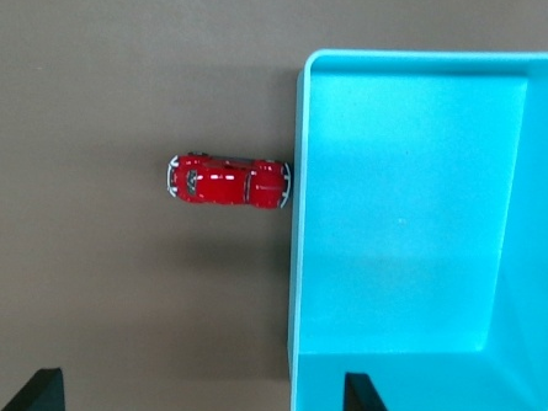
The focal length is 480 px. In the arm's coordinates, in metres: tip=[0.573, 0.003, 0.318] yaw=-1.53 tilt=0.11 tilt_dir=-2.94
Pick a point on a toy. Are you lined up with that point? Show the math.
Toy: pixel (200, 177)
Where the gripper would land: (218, 205)
Error right in the image ≈ -0.016 m
Error up in the image ≈ 0.027 m
Image right, in the arm's axes = (cos(yaw), sin(yaw)) = (cos(-1.53), sin(-1.53)) = (0.041, -0.999)
Image up, in the arm's axes = (-sin(yaw), cos(yaw)) = (0.999, 0.041)
Move = error right × image right + error up × image up = -0.016 × (0.041, -0.999) + 0.027 × (0.999, 0.041) = (0.026, 0.017) m
Goal = tip + move = (0.573, 0.003) + (0.026, 0.017) = (0.599, 0.020) m
Distance to move = √(0.026² + 0.017²) = 0.031 m
Lined up (within 0.02 m)? 0.031 ≥ 0.02, so no
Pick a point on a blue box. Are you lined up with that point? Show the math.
Blue box: pixel (451, 169)
Where the gripper would land: (218, 205)
Error right in the image ≈ 0.230 m
Error up in the image ≈ 0.027 m
Image right, in the arm's axes = (cos(yaw), sin(yaw)) = (cos(-1.53), sin(-1.53)) = (0.041, -0.999)
Image up, in the arm's axes = (-sin(yaw), cos(yaw)) = (0.999, 0.041)
Move = error right × image right + error up × image up = 0.230 × (0.041, -0.999) + 0.027 × (0.999, 0.041) = (0.036, -0.229) m
Goal = tip + move = (0.573, 0.003) + (0.036, -0.229) = (0.609, -0.226) m
Distance to move = √(0.036² + (-0.229)²) = 0.232 m
Lined up (within 0.02 m)? 0.232 ≥ 0.02, so no
